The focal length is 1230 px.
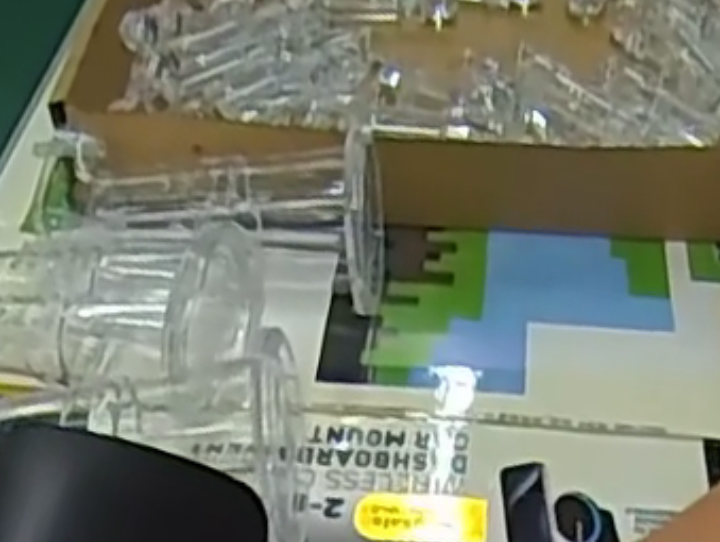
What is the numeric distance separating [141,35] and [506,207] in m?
0.186

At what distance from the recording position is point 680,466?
16.97 inches

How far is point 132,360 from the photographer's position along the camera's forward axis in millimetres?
450

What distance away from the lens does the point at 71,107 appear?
0.497 meters

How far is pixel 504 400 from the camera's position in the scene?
0.454 m

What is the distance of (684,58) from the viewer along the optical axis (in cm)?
55.7

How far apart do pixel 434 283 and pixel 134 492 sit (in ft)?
0.910

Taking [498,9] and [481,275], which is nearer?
[481,275]

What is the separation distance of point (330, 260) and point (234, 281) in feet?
0.121

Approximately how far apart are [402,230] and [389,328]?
2.41 inches

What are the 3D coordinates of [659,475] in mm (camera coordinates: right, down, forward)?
(104, 71, 428)

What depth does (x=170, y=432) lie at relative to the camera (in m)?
0.423

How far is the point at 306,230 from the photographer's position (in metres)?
0.470

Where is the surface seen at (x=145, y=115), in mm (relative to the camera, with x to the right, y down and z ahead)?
(-85, -62, 495)

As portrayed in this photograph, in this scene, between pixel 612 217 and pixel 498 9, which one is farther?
pixel 498 9

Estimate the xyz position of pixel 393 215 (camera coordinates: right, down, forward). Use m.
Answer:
(0.014, -0.023, 0.520)

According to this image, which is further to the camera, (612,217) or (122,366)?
(612,217)

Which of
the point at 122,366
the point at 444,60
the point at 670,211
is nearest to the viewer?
the point at 122,366

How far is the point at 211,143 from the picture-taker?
0.497 m

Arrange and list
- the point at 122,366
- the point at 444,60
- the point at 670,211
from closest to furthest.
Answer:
the point at 122,366
the point at 670,211
the point at 444,60

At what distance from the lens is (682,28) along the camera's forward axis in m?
0.566

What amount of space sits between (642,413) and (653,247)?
0.093m

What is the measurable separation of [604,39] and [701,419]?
24.9cm
